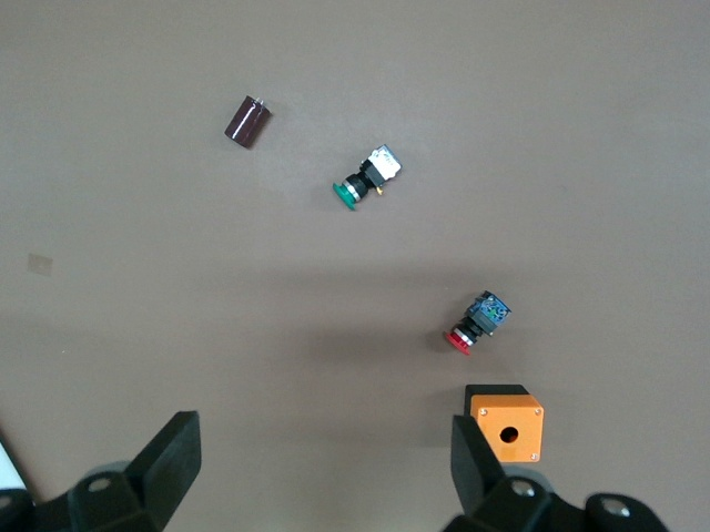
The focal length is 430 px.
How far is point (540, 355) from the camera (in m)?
0.55
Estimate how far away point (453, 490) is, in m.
0.58
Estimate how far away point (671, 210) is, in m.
0.52
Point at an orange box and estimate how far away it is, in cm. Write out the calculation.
Pixel: (506, 422)
Edge pixels: (507, 395), (507, 462)
Apparent span = 462 - 395 = 67 px
Real span ~ 7.9 cm
Distance from the camera = focal length * real span / apparent span = 430 * 7.9 / 67 = 50.7 cm
